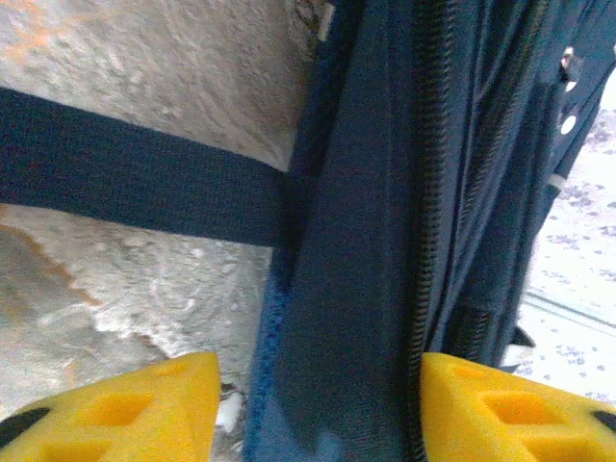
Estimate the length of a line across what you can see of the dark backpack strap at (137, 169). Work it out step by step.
Physical size ~ 2.5 cm
Endpoints: (127, 224), (145, 128)
Apparent size = sqrt((145 - 127)**2 + (224 - 128)**2) = 98 px
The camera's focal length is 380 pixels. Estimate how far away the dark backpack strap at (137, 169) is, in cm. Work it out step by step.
Depth = focal length * physical size / apparent size = 380 * 2.5 / 98 = 9.7 cm
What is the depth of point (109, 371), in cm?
11.7
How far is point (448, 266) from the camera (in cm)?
9.0
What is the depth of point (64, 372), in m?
0.107
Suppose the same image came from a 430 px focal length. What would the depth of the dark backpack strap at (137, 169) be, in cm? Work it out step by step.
Depth = focal length * physical size / apparent size = 430 * 2.5 / 98 = 11.0 cm
